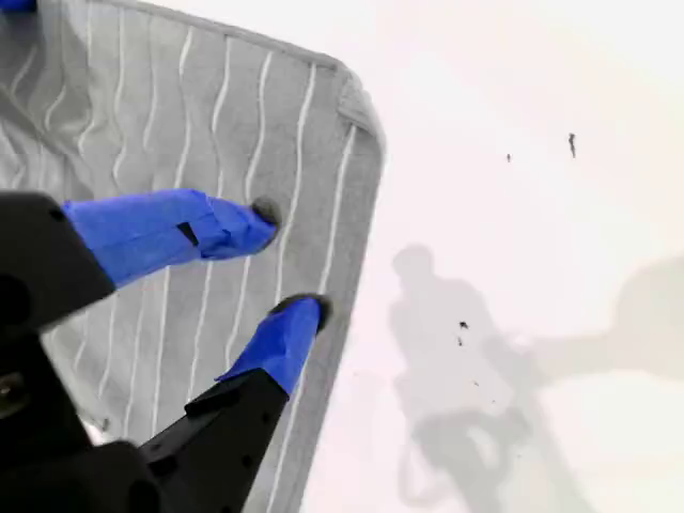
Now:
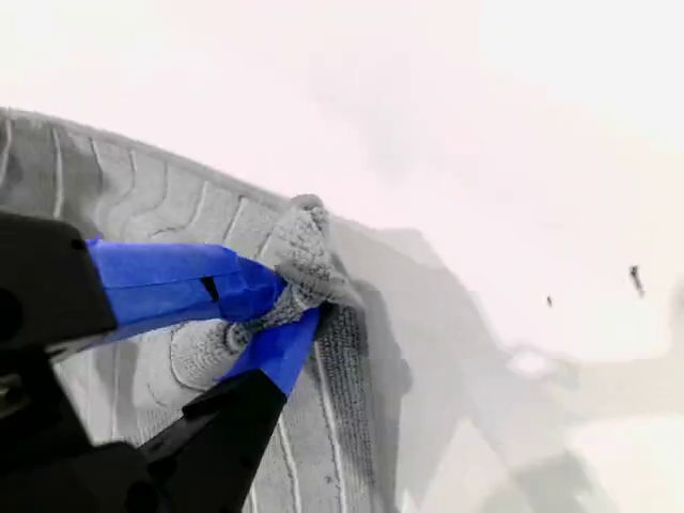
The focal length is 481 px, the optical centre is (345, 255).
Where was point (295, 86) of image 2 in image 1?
out of view
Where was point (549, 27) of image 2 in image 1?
out of view
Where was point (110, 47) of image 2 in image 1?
out of view
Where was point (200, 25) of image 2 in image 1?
out of view
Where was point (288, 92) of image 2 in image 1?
out of view
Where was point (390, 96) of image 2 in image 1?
out of view
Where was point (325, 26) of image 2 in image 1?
out of view
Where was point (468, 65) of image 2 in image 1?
out of view
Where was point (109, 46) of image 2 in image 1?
out of view
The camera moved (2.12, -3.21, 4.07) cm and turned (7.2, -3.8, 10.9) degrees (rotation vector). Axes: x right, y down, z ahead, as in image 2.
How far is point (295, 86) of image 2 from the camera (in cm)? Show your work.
Same point in image 1: out of view, so can't triangulate
Estimated depth: about 17.4 cm
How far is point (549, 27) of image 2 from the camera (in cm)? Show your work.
Same point in image 1: out of view, so can't triangulate
Estimated depth: about 13.3 cm
